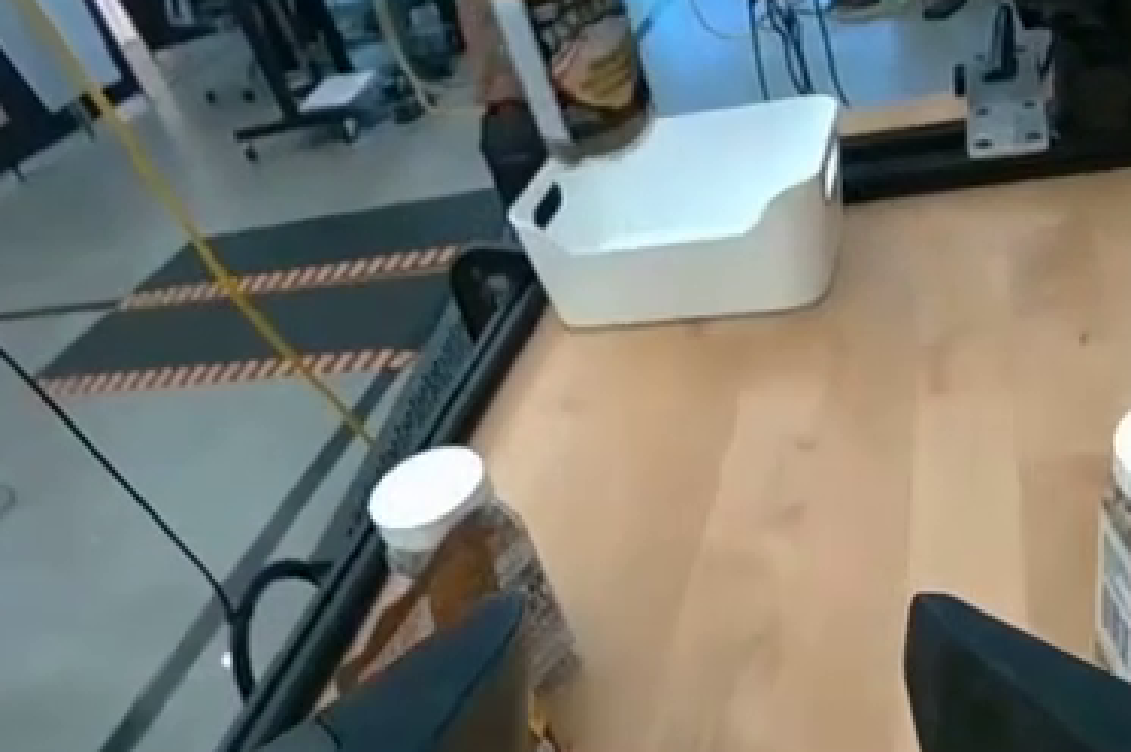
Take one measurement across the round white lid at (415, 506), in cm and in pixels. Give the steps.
Actual size ≈ 4.5 cm
Edge pixels: (380, 536), (475, 456)
Apparent size = √((475 − 380)² + (536 − 456)²) = 124 px
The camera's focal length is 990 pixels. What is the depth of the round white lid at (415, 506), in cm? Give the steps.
Distance = focal length × actual size ÷ apparent size = 990 × 4.5 ÷ 124 = 35.9 cm
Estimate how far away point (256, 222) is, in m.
3.733
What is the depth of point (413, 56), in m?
4.446
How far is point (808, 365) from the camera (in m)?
0.547
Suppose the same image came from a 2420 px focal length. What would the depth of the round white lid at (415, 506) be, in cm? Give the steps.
Distance = focal length × actual size ÷ apparent size = 2420 × 4.5 ÷ 124 = 87.8 cm
